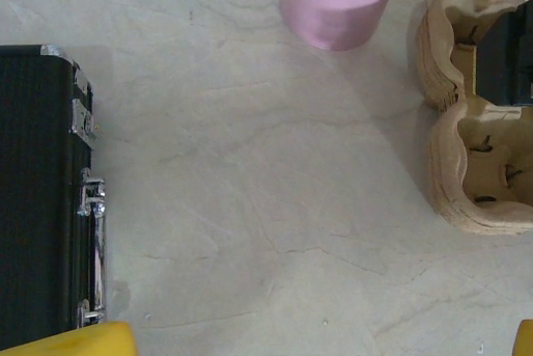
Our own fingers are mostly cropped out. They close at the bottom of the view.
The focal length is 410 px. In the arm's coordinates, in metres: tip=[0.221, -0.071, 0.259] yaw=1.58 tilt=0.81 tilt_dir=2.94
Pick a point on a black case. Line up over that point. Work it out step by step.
Black case: pixel (49, 197)
Going straight down, the gripper lands at: (258, 335)
Gap right in the picture ≈ -0.140 m
Gap up in the picture ≈ 0.084 m
Picture right, in the arm's axes = (cos(yaw), sin(yaw)) = (cos(1.58), sin(1.58)) = (-0.009, 1.000)
Picture up, in the arm's axes = (-sin(yaw), cos(yaw)) = (-1.000, -0.009)
Move = gap right × picture right + gap up × picture up = -0.140 × (-0.009, 1.000) + 0.084 × (-1.000, -0.009) = (-0.083, -0.141) m
Goal = tip + move = (0.221, -0.071) + (-0.083, -0.141) = (0.138, -0.212) m
Length of the move = √((-0.083)² + (-0.141)²) = 0.164 m
Lined up already (within 0.02 m)? 0.164 ≥ 0.02, so no
